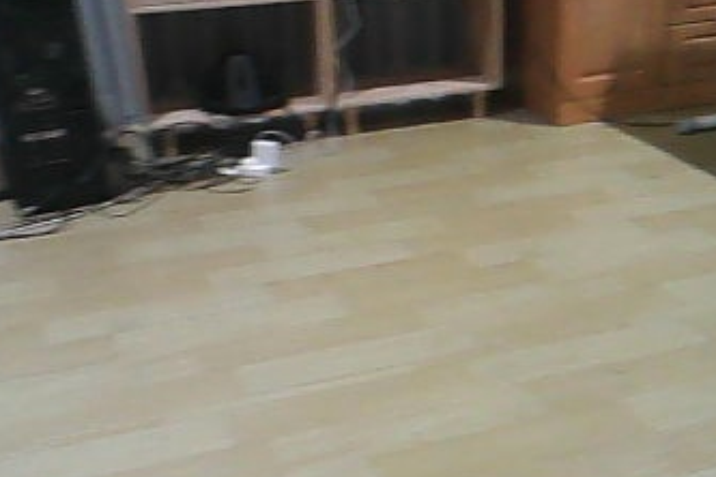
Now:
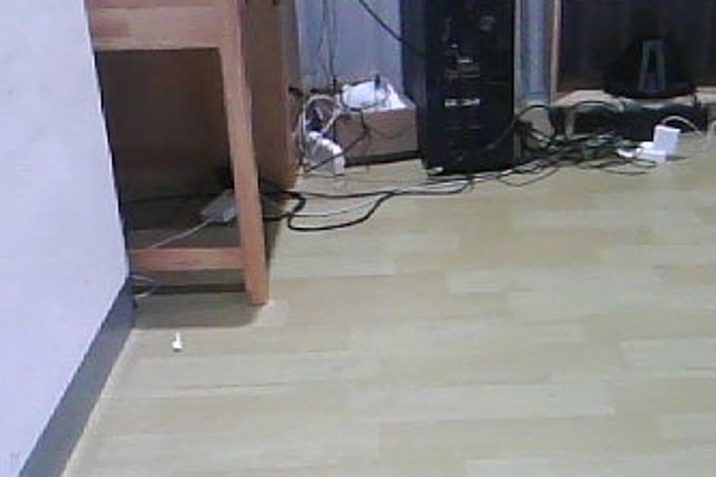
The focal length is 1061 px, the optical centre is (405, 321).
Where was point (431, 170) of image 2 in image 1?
[22, 211]
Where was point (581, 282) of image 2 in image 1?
[191, 311]
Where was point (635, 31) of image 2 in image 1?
[220, 47]
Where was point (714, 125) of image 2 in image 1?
[312, 135]
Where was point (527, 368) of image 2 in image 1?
[138, 413]
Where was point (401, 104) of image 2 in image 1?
out of view
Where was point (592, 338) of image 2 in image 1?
[205, 369]
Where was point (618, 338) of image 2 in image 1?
[231, 364]
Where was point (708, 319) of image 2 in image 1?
[318, 330]
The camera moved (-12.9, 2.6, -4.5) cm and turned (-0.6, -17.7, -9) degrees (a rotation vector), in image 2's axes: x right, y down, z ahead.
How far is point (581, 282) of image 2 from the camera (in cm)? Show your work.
Same point in image 1: (191, 311)
Lens distortion: small
With the camera's turn undone = (191, 311) rotated by (0.6, 17.7, 9) degrees = (526, 293)
Disparity in x = 526 - 581 = -55 px
Pixels from centre = 526 - 405 = 121 px
Depth = (focal length · move right - pixels from centre · move ahead) / disparity = (1061 · (-12.9) - 121 · (-4.5)) / (-55) = (-13686.9 - (-544.5)) / (-55) = -13142.4 / (-55) = 239.0 cm
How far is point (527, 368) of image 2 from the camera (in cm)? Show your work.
Same point in image 1: (138, 413)
Lens distortion: small
With the camera's turn undone = (138, 413) rotated by (0.6, 17.7, 9) degrees = (460, 383)
Disparity in x = 460 - 527 = -67 px
Pixels from centre = 460 - 405 = 55 px
Depth = (focal length · move right - pixels from centre · move ahead) / disparity = (1061 · (-12.9) - 55 · (-4.5)) / (-67) = (-13686.9 - (-247.5)) / (-67) = -13439.4 / (-67) = 200.6 cm
